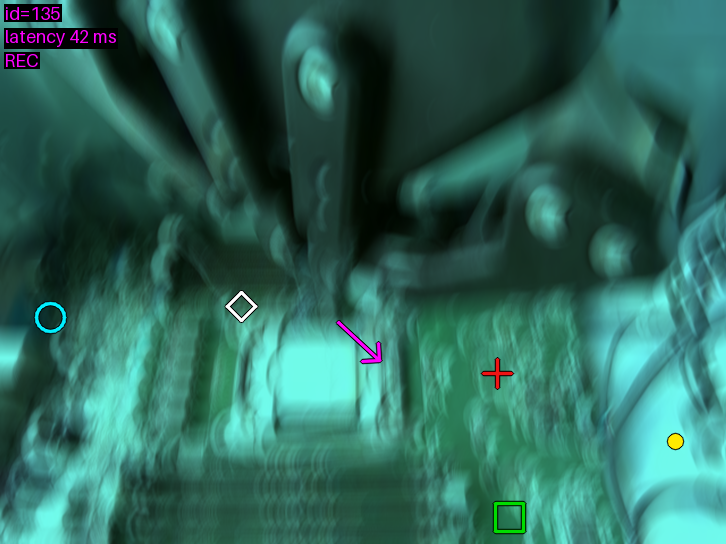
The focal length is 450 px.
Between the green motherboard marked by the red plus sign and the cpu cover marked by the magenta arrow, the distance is 6.3 cm.
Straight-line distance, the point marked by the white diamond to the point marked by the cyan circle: 10.5 cm.
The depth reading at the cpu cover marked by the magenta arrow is 23.0 cm.
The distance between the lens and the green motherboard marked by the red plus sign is 23.5 cm.
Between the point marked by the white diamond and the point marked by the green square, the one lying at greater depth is the point marked by the white diamond.
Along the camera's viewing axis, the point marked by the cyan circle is 24.4 cm out.
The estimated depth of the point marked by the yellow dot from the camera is 23.2 cm.
